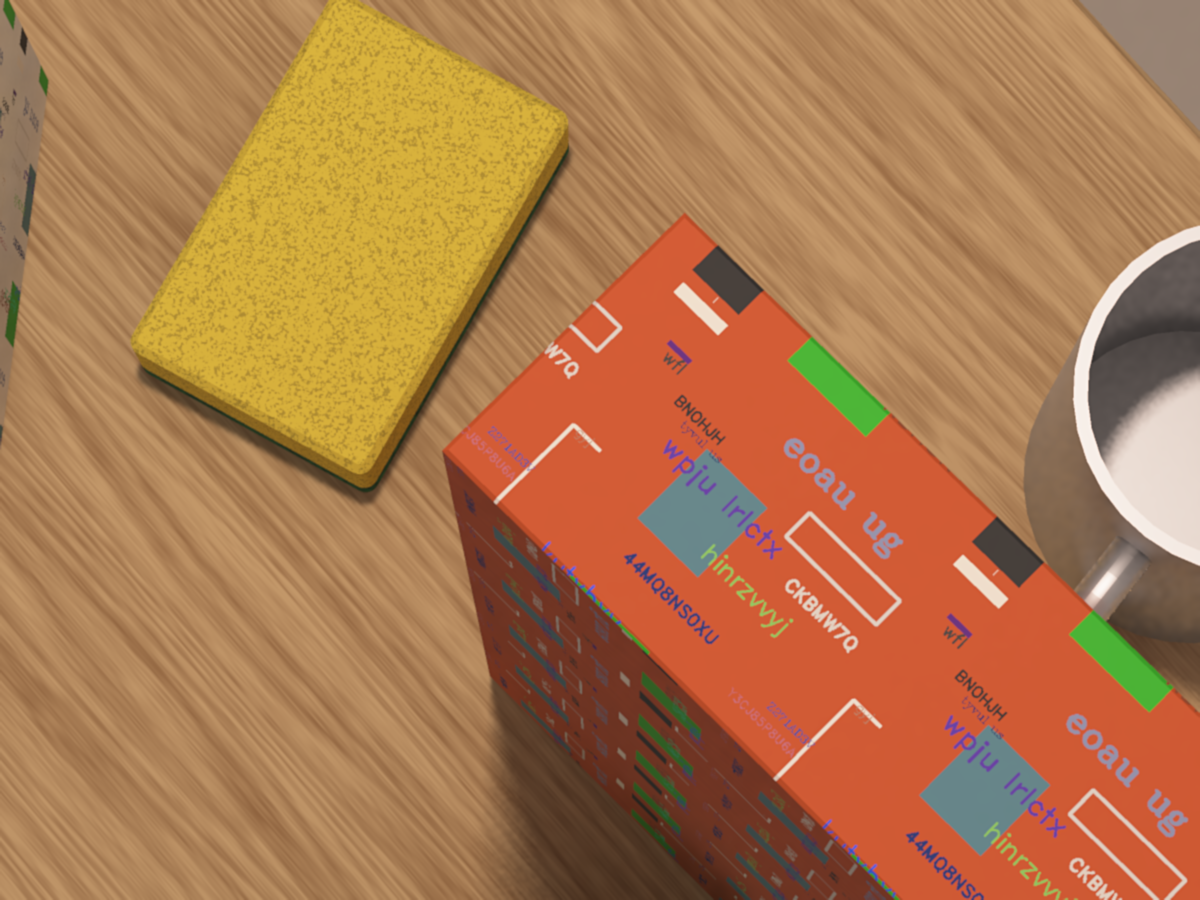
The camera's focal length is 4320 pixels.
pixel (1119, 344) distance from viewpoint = 105.6 centimetres
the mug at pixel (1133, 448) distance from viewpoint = 105.5 centimetres
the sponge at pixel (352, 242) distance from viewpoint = 103.7 centimetres
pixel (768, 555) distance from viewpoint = 73.1 centimetres
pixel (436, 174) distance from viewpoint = 104.0 centimetres
